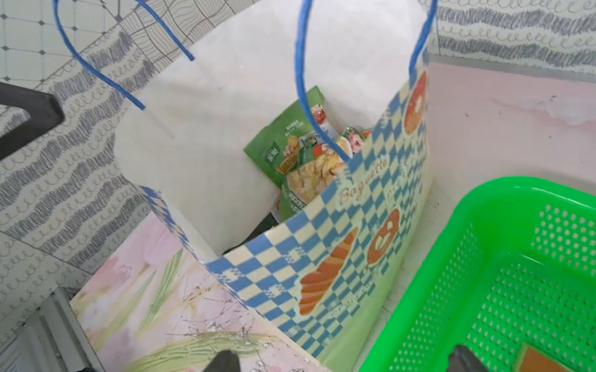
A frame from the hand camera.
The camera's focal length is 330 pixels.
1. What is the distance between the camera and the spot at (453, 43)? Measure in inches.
around 23.0 in
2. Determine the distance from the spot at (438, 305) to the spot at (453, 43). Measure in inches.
around 18.7 in
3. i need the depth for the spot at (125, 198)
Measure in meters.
around 0.713 m
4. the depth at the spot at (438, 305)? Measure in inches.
around 12.5 in
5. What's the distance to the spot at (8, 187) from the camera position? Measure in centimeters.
around 58.1 cm
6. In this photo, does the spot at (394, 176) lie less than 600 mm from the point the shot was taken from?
yes
